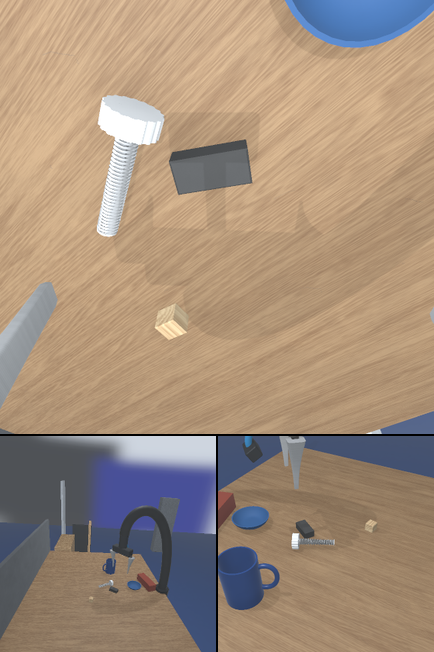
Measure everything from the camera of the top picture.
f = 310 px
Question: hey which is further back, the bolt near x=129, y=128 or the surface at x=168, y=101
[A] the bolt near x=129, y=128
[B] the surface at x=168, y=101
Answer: [B] the surface at x=168, y=101

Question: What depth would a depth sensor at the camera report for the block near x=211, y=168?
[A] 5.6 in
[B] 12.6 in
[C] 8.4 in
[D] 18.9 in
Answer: [C] 8.4 in

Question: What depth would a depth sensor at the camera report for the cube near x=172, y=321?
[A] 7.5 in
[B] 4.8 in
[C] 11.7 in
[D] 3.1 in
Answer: [C] 11.7 in

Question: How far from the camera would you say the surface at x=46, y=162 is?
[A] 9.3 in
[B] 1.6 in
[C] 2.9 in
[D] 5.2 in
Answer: [A] 9.3 in

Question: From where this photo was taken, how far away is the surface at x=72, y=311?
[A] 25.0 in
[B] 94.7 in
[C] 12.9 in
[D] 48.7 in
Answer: [C] 12.9 in

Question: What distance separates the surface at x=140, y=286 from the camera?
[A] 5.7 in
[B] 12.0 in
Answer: [B] 12.0 in

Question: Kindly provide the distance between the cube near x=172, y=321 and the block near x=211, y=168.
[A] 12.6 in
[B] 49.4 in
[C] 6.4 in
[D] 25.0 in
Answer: [C] 6.4 in

